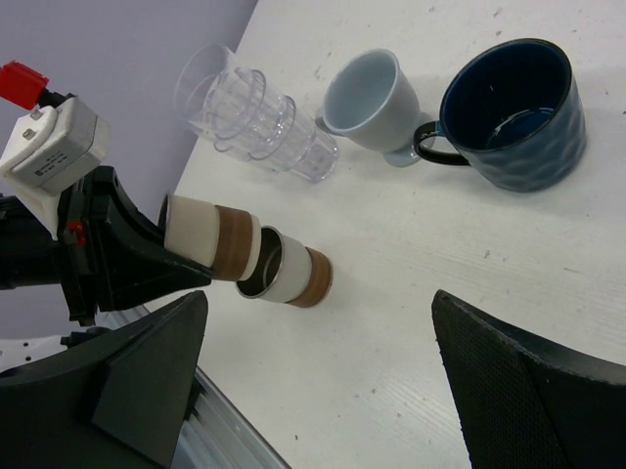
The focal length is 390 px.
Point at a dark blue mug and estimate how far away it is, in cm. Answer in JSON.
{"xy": [512, 117], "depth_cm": 33.2}
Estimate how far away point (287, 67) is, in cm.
63.2
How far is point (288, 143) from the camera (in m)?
0.424
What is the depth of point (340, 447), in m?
0.361
